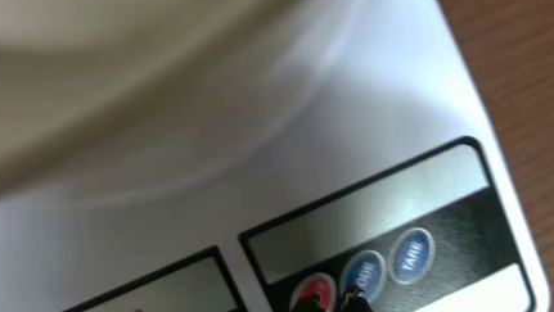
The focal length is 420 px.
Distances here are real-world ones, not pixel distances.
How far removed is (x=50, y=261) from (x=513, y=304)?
0.120 meters

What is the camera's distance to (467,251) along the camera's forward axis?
10.6cm

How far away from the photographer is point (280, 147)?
10.8 cm

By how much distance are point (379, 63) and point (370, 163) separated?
27 millimetres

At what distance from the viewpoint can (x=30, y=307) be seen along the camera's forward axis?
4.19 inches

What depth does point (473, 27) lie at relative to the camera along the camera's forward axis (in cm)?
13.1

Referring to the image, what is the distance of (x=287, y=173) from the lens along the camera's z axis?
0.351 ft

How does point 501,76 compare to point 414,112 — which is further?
point 501,76

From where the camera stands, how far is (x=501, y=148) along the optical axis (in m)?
0.127

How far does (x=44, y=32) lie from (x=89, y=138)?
0.100ft

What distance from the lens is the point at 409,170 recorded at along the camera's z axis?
4.17 inches

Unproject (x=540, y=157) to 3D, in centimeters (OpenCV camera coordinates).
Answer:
(8.6, 0.0, 12.6)

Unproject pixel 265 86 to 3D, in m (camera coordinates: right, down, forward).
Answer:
(-0.003, -0.018, 0.109)

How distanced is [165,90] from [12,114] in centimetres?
3.6

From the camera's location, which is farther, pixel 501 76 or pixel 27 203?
pixel 501 76

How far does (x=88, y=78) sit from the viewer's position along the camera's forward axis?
10.7 cm

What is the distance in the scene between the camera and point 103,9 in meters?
0.112

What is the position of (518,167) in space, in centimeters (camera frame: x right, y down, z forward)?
(7.8, 0.4, 12.6)

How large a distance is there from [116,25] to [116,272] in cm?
6.2

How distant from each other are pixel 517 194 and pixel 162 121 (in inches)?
4.26
